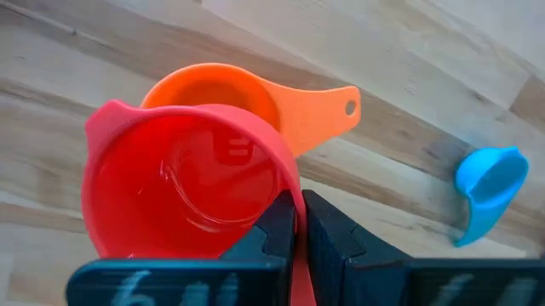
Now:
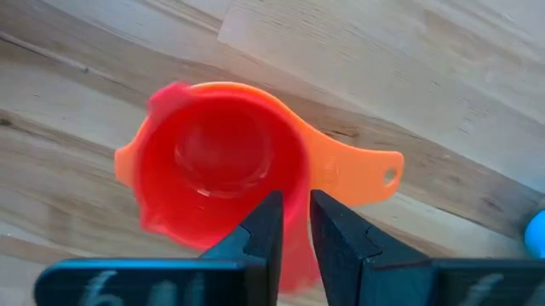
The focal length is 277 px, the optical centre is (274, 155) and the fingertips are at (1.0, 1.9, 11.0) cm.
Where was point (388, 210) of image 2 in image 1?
[350, 161]
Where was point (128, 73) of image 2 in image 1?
[116, 37]
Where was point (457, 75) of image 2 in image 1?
[402, 43]
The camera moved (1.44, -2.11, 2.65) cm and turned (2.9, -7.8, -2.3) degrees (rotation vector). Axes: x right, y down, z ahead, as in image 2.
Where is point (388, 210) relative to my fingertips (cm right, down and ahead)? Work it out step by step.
Match in image 1: (350, 161)
Lens distortion: small
With the camera's turn undone = (350, 161) rotated by (-2.9, 7.8, 2.3) degrees = (392, 180)
Parallax in y = 180 - 210 = -30 px
Pixels from centre = 180 - 155 = 25 px
Depth = (focal length × move down - pixels from centre × move ahead) / parallax = (277 × (-2.11) - 25 × 2.65) / (-30) = (-584.47 - 66.25) / (-30) = -650.72 / (-30) = 21.7 cm
Right of the camera = (x - centre x) × depth / focal length = (388 - 274) × 21.7 / 277 = 8.9 cm
Down from the camera = (y - centre y) × depth / focal length = (210 - 155) × 21.7 / 277 = 4.3 cm
Offset = (right, down, depth) - fingertips = (8.9, 4.3, 21.7) - (1.0, 1.9, 11.0) = (7.9, 2.4, 10.7) cm
Between the fingers? no
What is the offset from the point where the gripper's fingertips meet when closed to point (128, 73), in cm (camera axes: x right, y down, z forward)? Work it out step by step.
Match in image 1: (116, 37)
Lens distortion: small
With the camera's turn undone = (116, 37) rotated by (-2.9, 7.8, 2.3) degrees = (169, 55)
Parallax in x = 169 - 128 = 41 px
Pixels from centre = 169 - 274 = -105 px
Depth = (focal length × move right - pixels from centre × move ahead) / parallax = (277 × 1.44 - (-105) × 2.65) / 41 = (398.88 - (-278.25)) / 41 = 677.13 / 41 = 16.5 cm
Right of the camera ≈ -8.8 cm
Down from the camera ≈ -5.0 cm
Offset = (right, down, depth) - fingertips = (-8.8, -5.0, 16.5) - (1.0, 1.9, 11.0) = (-9.8, -6.9, 5.5) cm
Between the fingers? no
